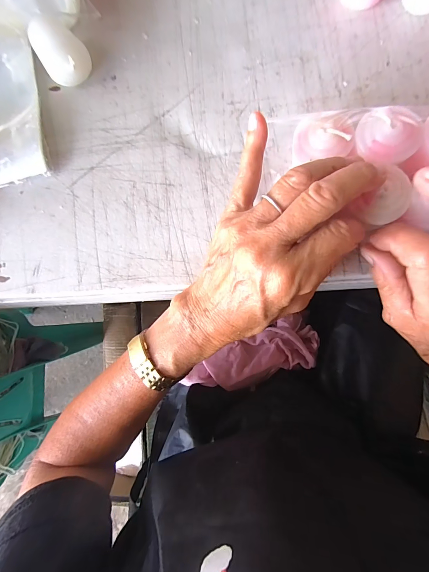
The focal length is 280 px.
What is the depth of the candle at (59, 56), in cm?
24.5
